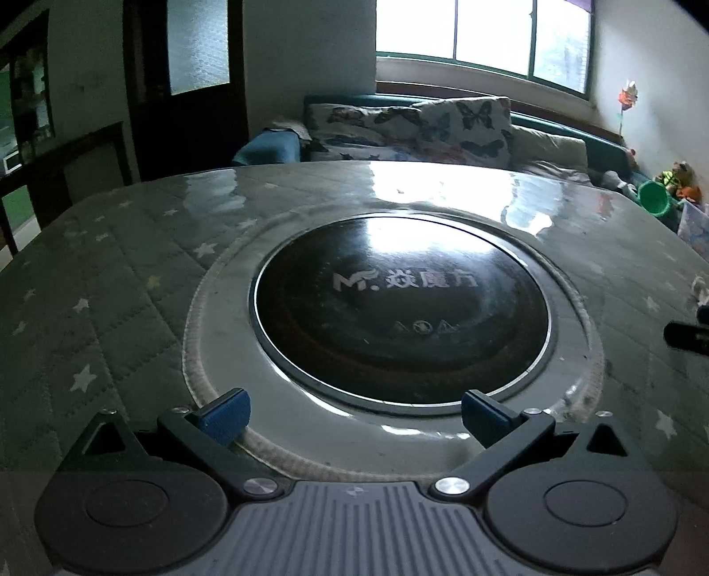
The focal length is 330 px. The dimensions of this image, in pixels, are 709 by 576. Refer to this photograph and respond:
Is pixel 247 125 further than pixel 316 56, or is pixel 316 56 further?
pixel 247 125

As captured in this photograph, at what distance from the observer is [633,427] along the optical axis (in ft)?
0.45

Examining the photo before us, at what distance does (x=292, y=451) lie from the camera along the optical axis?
151mm

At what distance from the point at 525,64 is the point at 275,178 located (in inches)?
115.98

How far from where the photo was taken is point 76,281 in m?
0.26

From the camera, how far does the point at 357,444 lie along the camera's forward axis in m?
0.15

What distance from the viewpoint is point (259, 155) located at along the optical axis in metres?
1.14

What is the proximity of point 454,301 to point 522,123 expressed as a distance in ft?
6.89

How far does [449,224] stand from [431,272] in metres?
0.10

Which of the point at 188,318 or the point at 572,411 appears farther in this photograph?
the point at 188,318

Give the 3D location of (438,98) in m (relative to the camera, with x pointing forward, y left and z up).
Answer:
(1.903, -0.547, 1.491)

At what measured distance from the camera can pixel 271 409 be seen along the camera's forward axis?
171mm

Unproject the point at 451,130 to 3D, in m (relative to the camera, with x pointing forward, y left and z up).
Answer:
(1.565, -0.506, 1.000)

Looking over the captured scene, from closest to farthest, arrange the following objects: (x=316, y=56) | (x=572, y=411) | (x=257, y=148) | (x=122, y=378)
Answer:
(x=572, y=411) → (x=122, y=378) → (x=257, y=148) → (x=316, y=56)

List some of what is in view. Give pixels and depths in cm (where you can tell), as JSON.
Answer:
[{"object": "long blue sofa", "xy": [270, 149], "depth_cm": 116.4}, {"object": "round black glass hob", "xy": [401, 310]}, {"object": "garment", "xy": [699, 288]}, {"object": "green plastic bucket", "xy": [655, 197]}, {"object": "wide counter", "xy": [111, 284], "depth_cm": 25.7}]

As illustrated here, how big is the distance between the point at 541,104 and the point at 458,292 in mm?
2964

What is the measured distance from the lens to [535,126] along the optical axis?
5.474 ft

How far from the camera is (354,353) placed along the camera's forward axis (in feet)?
0.68
